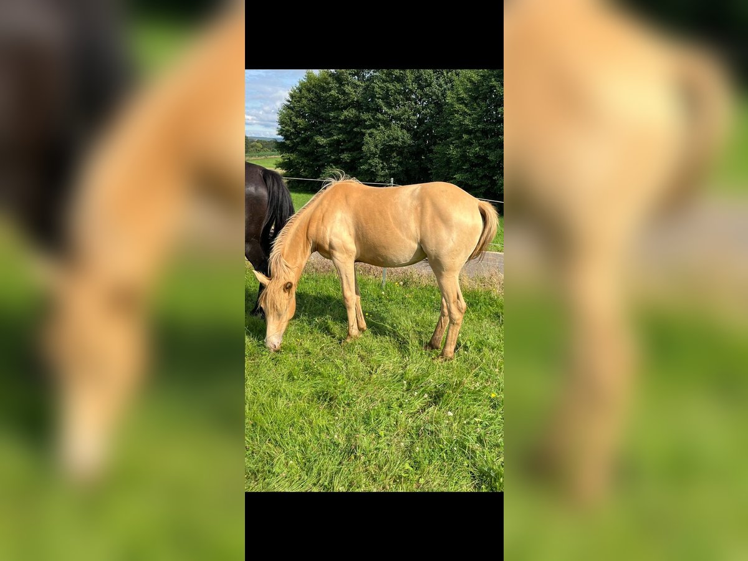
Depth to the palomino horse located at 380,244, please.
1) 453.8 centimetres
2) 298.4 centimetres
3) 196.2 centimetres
1
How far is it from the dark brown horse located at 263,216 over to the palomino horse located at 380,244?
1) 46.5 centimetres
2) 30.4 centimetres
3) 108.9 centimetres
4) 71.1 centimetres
3
